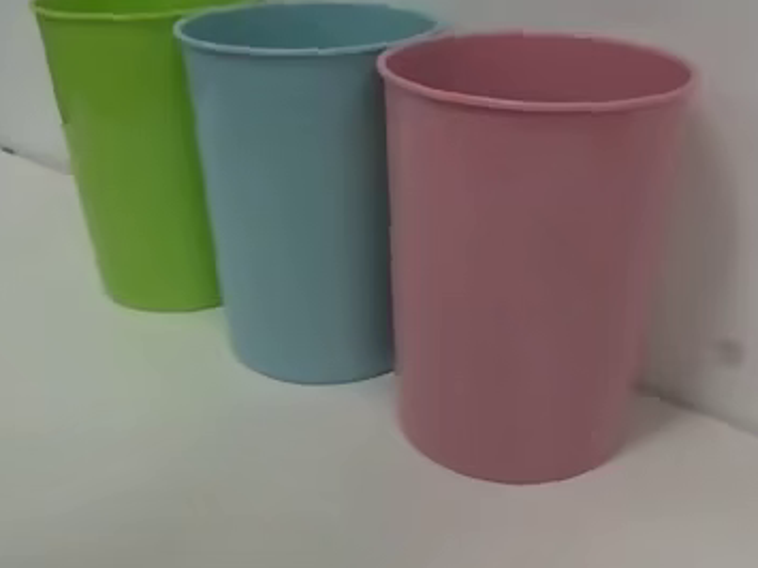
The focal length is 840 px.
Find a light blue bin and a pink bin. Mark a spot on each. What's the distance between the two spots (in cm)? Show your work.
Light blue bin: at (291, 129), depth ≈ 47.3 cm
Pink bin: at (528, 210), depth ≈ 39.8 cm
Offset in the image plane ≈ 13.8 cm
Depth offset = 47.3 - 39.8 = 7.5 cm
Total distance = √(offset in the image plane² + depth offset²) = √(13.8² + 7.5²) = 15.7 cm
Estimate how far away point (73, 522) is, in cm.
47.1
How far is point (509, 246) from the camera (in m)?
0.412
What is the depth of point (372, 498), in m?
0.489
